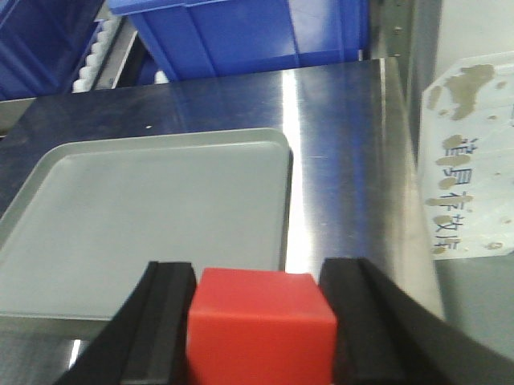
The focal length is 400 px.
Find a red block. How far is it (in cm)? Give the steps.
Pixel: (261, 329)
Endpoints: (188, 326), (336, 326)
Apparent size = 336 - 188 = 148 px
Actual size ~ 3.3 cm
Depth = focal length * actual size / apparent size = 400 * 3.3 / 148 = 8.9 cm
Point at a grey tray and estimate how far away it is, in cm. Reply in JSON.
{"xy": [104, 208], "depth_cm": 48.8}
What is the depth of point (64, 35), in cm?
74.2
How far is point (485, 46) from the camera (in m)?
0.771
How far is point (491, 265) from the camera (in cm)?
116.8
